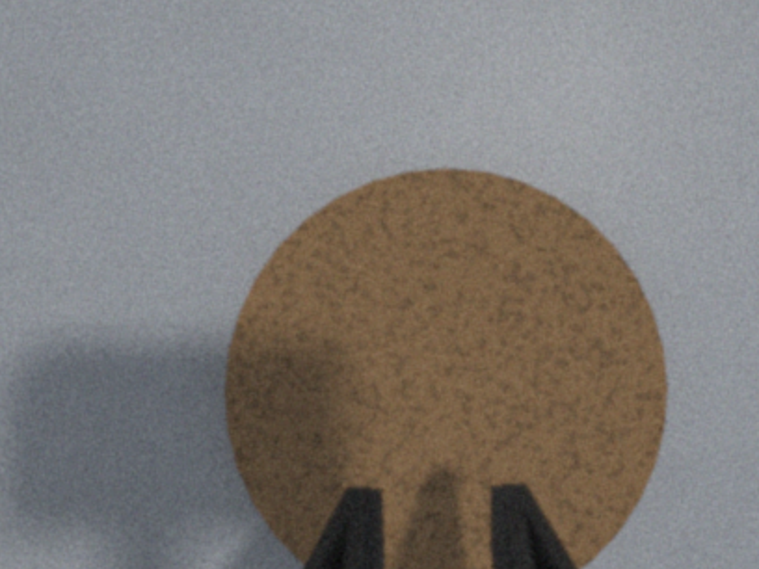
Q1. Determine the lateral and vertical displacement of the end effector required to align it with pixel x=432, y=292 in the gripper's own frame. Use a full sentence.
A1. The in-plane displacement between the gripper axis and pixel x=432, y=292 amounts to 0 mm to the left and 18 mm up.

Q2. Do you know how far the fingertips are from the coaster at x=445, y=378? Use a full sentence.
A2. Right now, the coaster at x=445, y=378 is 43 mm from the gripper tips.

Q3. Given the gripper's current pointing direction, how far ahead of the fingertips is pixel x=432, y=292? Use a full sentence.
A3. The axial distance from the jaws to pixel x=432, y=292 is 50 mm.

